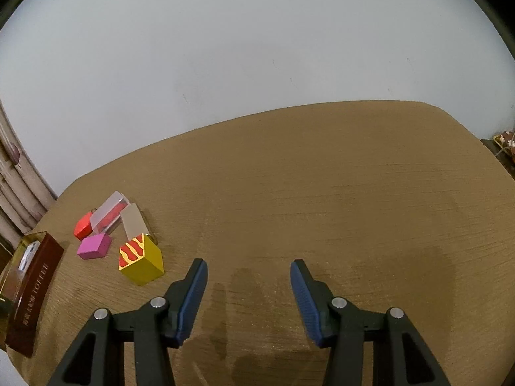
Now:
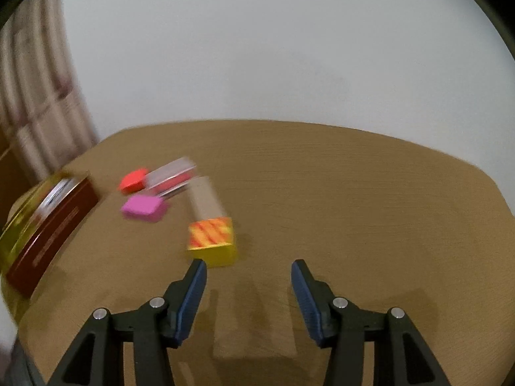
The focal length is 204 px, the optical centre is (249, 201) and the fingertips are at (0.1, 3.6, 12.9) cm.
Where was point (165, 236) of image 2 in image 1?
[113, 265]
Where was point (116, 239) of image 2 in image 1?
[80, 280]
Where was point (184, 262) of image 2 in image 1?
[134, 285]
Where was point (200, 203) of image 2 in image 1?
[127, 226]
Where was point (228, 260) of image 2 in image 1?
[159, 272]
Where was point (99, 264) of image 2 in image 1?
[73, 304]
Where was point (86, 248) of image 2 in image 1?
[62, 295]
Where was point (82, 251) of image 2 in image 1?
[60, 299]
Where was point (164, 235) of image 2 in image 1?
[112, 265]
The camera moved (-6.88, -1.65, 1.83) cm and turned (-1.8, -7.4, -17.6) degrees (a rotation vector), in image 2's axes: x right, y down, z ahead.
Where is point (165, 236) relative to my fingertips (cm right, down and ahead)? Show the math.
Same point in image 1: (113, 265)
Lens distortion: too large to triangulate
Estimated depth ~ 21.4 cm
Right of the camera ~ -9.4 cm
Down from the camera ~ 3.9 cm
From the fingertips = (right, down, depth) - fingertips = (-9.4, 3.9, 21.4) - (0.1, 3.6, 12.9) = (-9.5, 0.3, 8.5) cm
Between the fingers? no
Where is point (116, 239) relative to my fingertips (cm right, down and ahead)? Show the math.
Same point in image 1: (80, 280)
Lens distortion: too large to triangulate
Estimated depth ~ 21.7 cm
Right of the camera ~ -17.0 cm
Down from the camera ~ 4.8 cm
From the fingertips = (right, down, depth) - fingertips = (-17.0, 4.8, 21.7) - (0.1, 3.6, 12.9) = (-17.1, 1.2, 8.8) cm
Between the fingers? no
